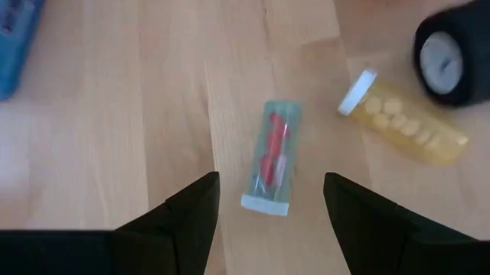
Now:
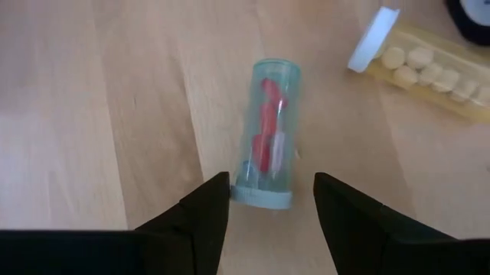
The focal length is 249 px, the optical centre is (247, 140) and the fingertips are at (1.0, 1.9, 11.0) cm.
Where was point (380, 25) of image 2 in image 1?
[362, 83]
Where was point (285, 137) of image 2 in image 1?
[286, 160]
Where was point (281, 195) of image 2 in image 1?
[281, 204]
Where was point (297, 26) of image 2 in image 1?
[301, 73]
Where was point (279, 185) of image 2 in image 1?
[280, 197]
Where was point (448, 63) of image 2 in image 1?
[411, 115]
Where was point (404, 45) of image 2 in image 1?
[381, 98]
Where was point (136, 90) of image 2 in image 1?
[167, 109]
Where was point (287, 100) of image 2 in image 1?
[290, 131]
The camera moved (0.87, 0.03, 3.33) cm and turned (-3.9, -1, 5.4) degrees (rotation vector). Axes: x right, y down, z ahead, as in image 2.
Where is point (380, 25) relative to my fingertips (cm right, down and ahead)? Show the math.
Match in image 1: (362, 83)
Lens distortion: small
Corrected for the turn = (362, 83) rotated by (3.9, 1, -5.4) degrees = (363, 53)
Shift in y = 53 - 25 = 28 px
Pixels from centre = 53 - 140 = -87 px
Depth = (focal length * move down - pixels from centre * move ahead) / shift = (249 * 0.03 - (-87) * 3.33) / 28 = (7.47 - (-289.71)) / 28 = 297.18 / 28 = 10.6 cm
Right of the camera = (x - centre x) * depth / focal length = (380 - 247) * 10.6 / 249 = 5.7 cm
Down from the camera = (y - centre y) * depth / focal length = (25 - 140) * 10.6 / 249 = -4.9 cm
From the fingertips = (right, down, depth) - fingertips = (5.7, -4.9, 10.6) - (1.0, 1.9, 11.0) = (4.7, -6.8, -0.4) cm
Would closing now pinch that exact spot? no
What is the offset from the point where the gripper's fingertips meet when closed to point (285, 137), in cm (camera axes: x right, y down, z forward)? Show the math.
Match in image 1: (286, 160)
Lens distortion: small
Corrected for the turn = (286, 160) rotated by (3.9, 1, -5.4) degrees = (291, 139)
Shift in x = 291 - 285 = 6 px, too small to triangulate
Depth ~ 12.0 cm
Right of the camera = (x - centre x) * depth / focal length = (285 - 247) * 12.0 / 249 = 1.8 cm
Down from the camera = (y - centre y) * depth / focal length = (137 - 140) * 12.0 / 249 = -0.1 cm
From the fingertips = (right, down, depth) - fingertips = (1.8, -0.1, 12.0) - (1.0, 1.9, 11.0) = (0.8, -2.0, 1.0) cm
Would closing now pinch that exact spot? no
